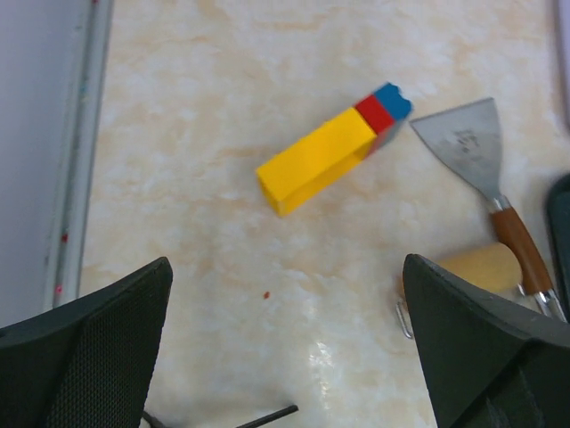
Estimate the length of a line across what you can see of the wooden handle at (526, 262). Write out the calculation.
Physical span: about 7.5 cm
Edges: (501, 211), (541, 291)
Span in the image = sqrt((541 - 501)^2 + (291 - 211)^2) = 89 px
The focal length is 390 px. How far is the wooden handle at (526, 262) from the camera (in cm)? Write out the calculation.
Distance = focal length * physical span / span in the image = 390 * 7.5 / 89 = 32.9 cm
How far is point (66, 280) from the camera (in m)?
0.354
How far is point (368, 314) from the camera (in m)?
0.342
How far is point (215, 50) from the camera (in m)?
0.396
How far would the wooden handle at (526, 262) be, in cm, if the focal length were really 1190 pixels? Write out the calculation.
Distance = focal length * physical span / span in the image = 1190 * 7.5 / 89 = 100.3 cm
